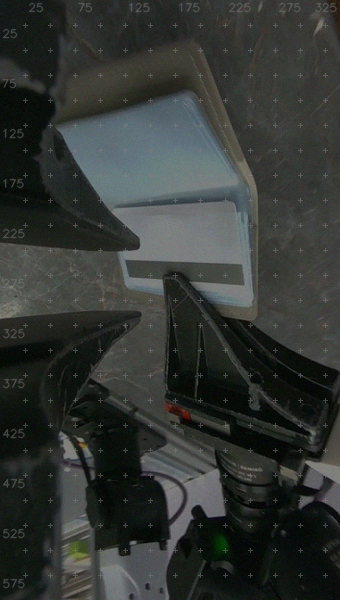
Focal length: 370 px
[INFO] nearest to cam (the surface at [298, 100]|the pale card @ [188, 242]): The pale card @ [188, 242].
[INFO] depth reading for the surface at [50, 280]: 316 mm.
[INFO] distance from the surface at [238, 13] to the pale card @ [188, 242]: 138 mm.
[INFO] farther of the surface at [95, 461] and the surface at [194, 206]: The surface at [95, 461].
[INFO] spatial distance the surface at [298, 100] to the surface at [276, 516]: 287 mm.
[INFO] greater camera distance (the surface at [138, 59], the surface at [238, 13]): The surface at [238, 13].
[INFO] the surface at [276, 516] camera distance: 249 mm.
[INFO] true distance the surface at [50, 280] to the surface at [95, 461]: 280 mm.
